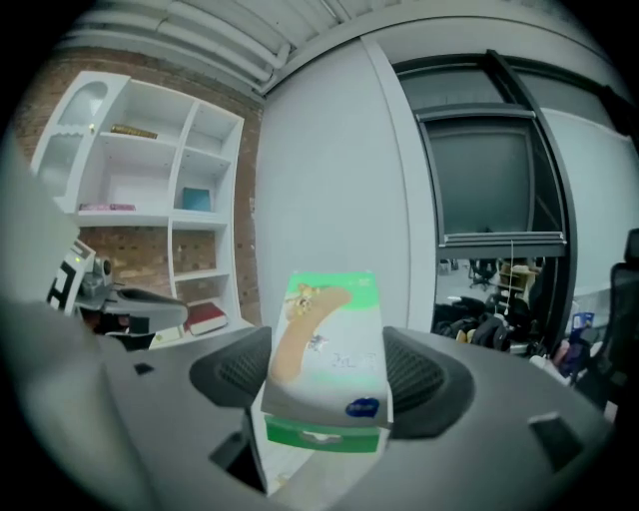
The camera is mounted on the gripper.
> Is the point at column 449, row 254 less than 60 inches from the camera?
Yes
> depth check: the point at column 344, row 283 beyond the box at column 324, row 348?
Yes
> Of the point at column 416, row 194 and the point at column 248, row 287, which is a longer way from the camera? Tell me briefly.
The point at column 248, row 287 sits farther back.
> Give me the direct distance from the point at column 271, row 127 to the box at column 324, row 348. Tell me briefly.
Around 59.7 inches, point to point.
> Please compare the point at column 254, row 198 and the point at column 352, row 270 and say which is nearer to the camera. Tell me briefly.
The point at column 352, row 270 is the nearer one.
